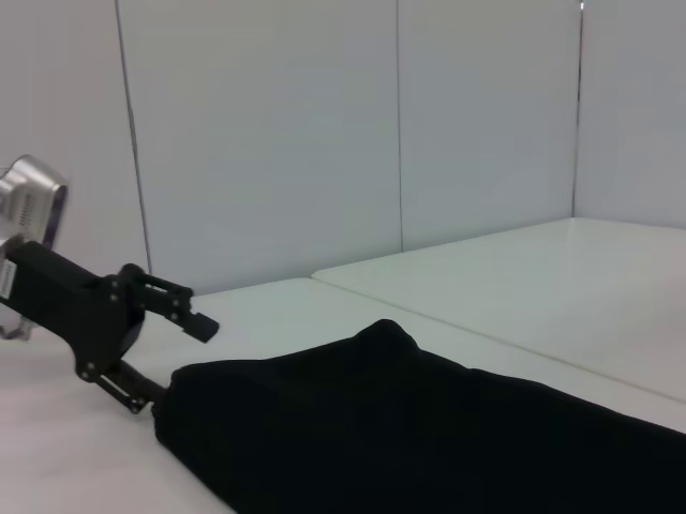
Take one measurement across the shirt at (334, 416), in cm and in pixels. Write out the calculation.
Physical span ≈ 32.3 cm
Edge pixels: (153, 416), (626, 416)
Span in the image = 626 − 153 = 473 px
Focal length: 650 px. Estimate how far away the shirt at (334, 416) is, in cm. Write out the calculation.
Distance from the camera = focal length × physical span / span in the image = 650 × 32.3 / 473 = 44.4 cm
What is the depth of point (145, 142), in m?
0.76
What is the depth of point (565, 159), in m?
1.18
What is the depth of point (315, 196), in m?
0.91
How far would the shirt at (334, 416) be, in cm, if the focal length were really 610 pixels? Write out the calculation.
Distance from the camera = focal length × physical span / span in the image = 610 × 32.3 / 473 = 41.7 cm
